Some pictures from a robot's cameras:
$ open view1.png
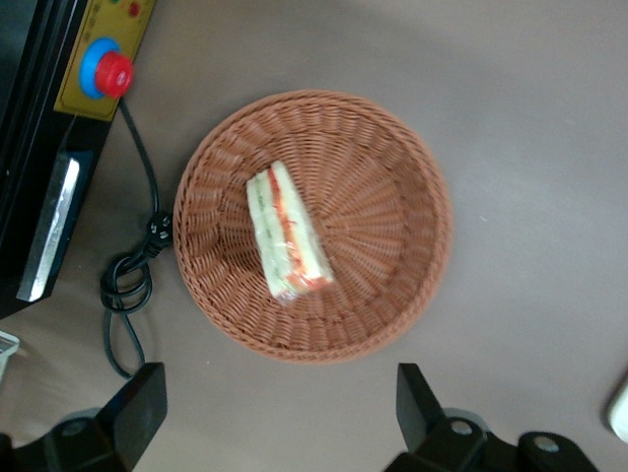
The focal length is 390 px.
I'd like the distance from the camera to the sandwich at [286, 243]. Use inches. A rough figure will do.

14 in

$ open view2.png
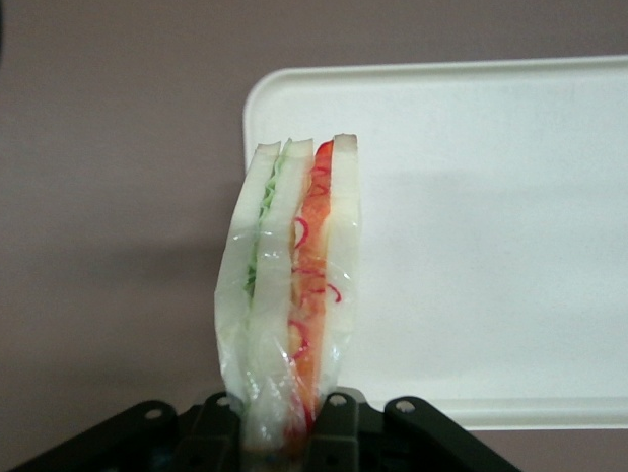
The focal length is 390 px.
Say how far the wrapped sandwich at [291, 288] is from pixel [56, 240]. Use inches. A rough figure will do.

10 in

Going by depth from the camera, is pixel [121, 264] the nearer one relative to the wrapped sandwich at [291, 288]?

no

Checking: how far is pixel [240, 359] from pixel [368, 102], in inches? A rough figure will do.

8 in

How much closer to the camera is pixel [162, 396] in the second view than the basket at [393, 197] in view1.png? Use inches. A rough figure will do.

5 in

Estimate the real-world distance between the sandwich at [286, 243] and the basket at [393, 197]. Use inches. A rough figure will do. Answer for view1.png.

6 in

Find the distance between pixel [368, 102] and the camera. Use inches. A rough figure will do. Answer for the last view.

11 in

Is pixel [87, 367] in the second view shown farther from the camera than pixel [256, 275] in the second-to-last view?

no

